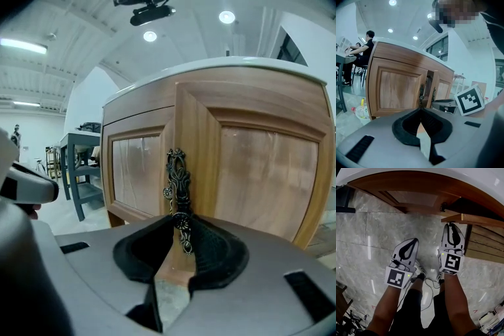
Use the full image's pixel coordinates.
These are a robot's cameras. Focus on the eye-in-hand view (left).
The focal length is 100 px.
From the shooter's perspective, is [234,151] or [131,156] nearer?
[234,151]

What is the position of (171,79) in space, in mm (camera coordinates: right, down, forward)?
(1, -176, 157)

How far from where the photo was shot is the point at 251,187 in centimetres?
11.6

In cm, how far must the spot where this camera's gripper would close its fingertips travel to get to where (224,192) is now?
7.9

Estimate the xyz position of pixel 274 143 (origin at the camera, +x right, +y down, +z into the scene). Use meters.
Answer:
(0.154, -0.036, 0.093)

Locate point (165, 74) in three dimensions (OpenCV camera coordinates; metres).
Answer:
(-0.013, -0.195, 0.162)

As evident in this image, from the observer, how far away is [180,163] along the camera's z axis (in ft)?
0.367

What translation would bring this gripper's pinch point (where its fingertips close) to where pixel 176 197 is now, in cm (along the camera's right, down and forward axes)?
(0.0, -1.6, 0.5)

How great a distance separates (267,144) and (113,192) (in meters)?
0.384

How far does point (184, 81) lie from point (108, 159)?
28.4 cm

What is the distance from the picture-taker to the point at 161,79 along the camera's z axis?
0.167m

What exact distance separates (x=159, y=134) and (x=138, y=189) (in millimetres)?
137

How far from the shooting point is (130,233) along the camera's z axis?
0.068m

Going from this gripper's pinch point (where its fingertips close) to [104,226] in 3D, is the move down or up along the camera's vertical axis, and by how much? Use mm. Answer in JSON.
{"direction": "down", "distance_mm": 437}

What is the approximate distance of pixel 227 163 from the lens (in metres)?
0.125

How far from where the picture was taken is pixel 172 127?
16.7 centimetres

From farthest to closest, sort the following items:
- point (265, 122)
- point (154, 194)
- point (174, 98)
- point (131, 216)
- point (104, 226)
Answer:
point (104, 226) → point (131, 216) → point (154, 194) → point (174, 98) → point (265, 122)

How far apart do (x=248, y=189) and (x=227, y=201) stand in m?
0.036

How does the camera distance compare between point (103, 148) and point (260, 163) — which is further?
point (103, 148)

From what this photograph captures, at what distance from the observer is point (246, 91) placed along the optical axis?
0.322 feet

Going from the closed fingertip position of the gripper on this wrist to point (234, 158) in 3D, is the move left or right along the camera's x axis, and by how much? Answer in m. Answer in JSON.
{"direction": "right", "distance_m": 0.085}

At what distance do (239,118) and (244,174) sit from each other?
83mm

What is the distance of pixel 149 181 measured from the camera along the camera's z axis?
215mm

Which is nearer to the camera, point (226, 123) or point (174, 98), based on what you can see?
point (226, 123)

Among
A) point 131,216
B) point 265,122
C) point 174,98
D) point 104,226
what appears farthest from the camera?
point 104,226

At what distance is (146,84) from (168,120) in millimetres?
121

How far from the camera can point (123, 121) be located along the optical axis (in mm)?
233
